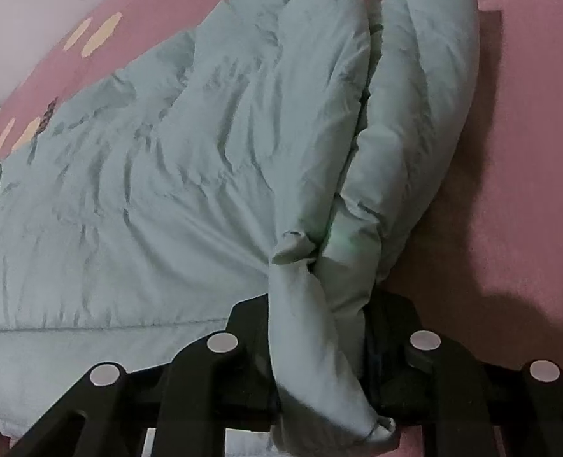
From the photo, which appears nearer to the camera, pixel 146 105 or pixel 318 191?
pixel 318 191

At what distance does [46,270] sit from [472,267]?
0.223 metres

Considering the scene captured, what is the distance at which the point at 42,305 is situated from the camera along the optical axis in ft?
0.644

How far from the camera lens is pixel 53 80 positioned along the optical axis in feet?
1.820

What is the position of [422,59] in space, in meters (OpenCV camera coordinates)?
(0.052, -0.062, 0.127)

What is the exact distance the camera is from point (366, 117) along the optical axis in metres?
0.122

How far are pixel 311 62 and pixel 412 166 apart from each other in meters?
0.069

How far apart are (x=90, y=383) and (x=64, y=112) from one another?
0.293 m

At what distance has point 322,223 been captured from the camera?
10.7 centimetres

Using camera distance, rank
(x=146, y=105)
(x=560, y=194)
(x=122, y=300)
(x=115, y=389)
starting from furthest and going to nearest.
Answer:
(x=146, y=105)
(x=122, y=300)
(x=560, y=194)
(x=115, y=389)

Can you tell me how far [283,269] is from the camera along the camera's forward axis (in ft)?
0.311

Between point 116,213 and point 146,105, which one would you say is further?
point 146,105

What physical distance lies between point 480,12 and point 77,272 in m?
0.239

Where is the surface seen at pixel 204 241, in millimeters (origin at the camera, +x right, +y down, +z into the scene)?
(-30, 6, 152)

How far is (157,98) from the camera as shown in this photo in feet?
0.752

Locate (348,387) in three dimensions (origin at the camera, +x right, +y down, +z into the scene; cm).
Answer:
(1.3, 3.3, 7.6)

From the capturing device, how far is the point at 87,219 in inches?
7.98

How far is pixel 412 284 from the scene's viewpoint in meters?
0.115

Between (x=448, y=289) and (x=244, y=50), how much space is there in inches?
6.37

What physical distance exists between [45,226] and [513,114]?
267 millimetres

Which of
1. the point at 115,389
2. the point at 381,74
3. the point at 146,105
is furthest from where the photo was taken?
the point at 146,105

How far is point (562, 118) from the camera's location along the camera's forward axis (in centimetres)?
10.2

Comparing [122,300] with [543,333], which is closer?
[543,333]
